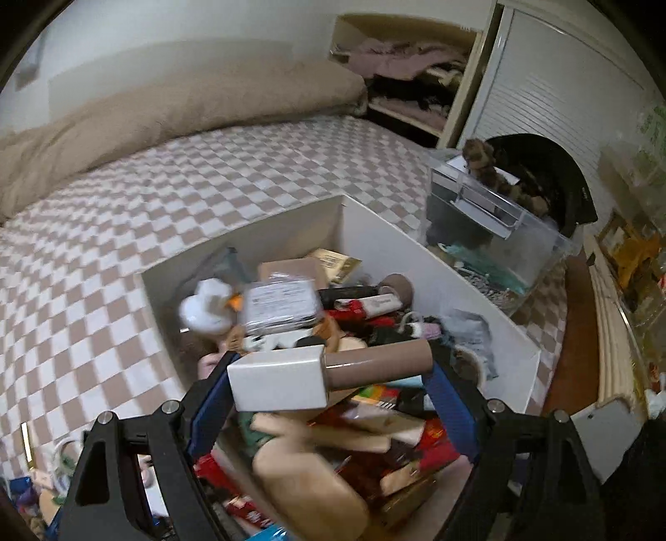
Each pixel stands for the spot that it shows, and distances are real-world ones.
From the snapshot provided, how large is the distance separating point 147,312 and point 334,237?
262 millimetres

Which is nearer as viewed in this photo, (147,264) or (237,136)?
(147,264)

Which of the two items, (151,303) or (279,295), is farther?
(279,295)

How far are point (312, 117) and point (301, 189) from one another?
589 mm

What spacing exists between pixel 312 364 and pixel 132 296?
1.069ft

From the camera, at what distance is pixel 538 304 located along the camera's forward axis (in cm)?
39.2

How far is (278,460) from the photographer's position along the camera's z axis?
5.34 inches

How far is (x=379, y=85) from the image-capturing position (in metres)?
0.972

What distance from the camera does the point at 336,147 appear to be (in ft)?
2.358

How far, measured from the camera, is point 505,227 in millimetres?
252

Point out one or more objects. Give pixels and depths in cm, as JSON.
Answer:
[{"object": "checkered bedspread", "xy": [125, 233], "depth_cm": 34.5}, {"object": "brown cylindrical cap", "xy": [329, 376], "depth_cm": 9.7}]

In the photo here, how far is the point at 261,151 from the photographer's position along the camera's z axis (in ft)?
2.034

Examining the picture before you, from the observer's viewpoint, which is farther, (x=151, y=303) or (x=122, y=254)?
(x=122, y=254)

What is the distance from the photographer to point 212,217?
41.3 cm

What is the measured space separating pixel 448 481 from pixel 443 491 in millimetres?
12

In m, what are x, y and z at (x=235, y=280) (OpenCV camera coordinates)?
(-0.099, -0.006, 0.255)

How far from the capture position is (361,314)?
9.26 inches

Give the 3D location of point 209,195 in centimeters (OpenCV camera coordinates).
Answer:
(-24.3, -18.2, 45.3)
